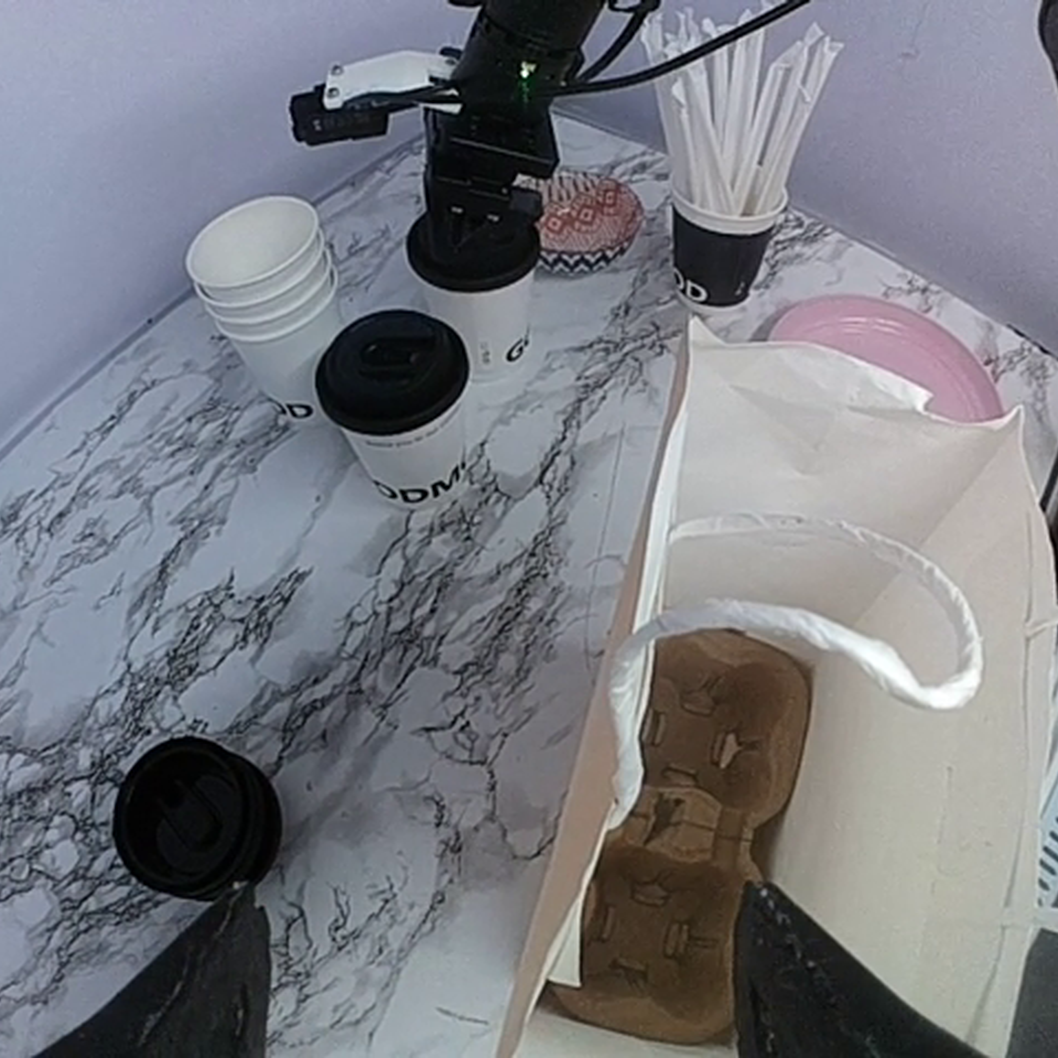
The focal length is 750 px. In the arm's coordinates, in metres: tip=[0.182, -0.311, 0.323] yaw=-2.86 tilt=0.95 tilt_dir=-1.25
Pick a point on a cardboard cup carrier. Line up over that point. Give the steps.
Cardboard cup carrier: at (721, 805)
Where the gripper would land: (533, 928)
Error right in the picture ≈ 0.101 m
Error up in the picture ≈ 0.059 m
Picture right, in the arm's axes = (cos(yaw), sin(yaw)) = (cos(-2.86), sin(-2.86)) = (-0.961, -0.278)
Picture up, in the arm's axes = (-sin(yaw), cos(yaw)) = (0.278, -0.961)
Move = error right × picture right + error up × picture up = 0.101 × (-0.961, -0.278) + 0.059 × (0.278, -0.961) = (-0.081, -0.085) m
Target = tip + move = (0.182, -0.311) + (-0.081, -0.085) = (0.101, -0.396) m
Length of the move = √((-0.081)² + (-0.085)²) = 0.117 m
Lined up already (within 0.02 m)? 0.117 ≥ 0.02, so no
